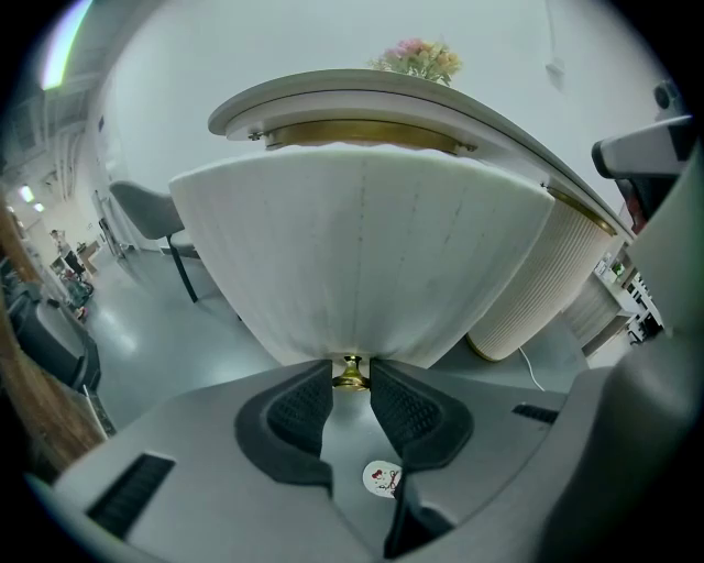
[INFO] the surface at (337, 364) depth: 0.101 m.
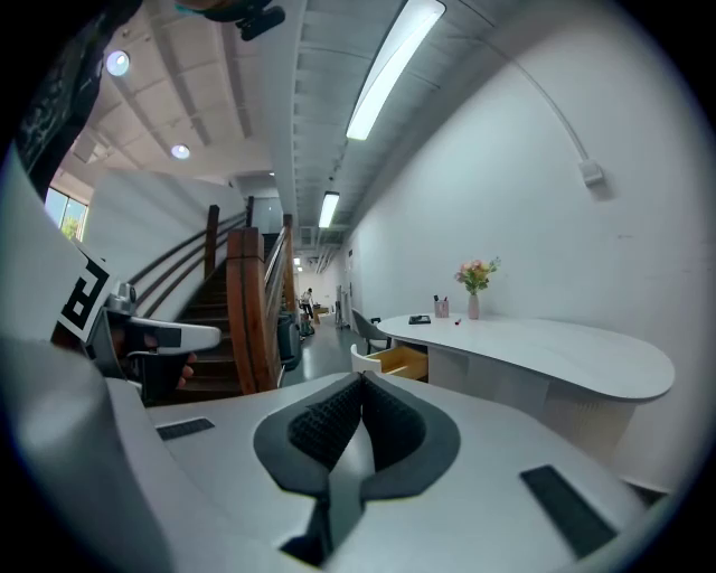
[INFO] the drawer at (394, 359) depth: 0.881 m.
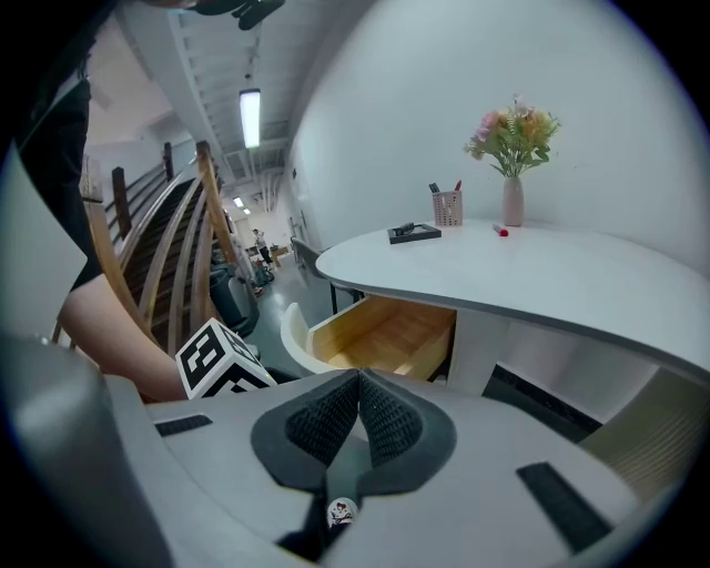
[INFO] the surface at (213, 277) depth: 1.319 m.
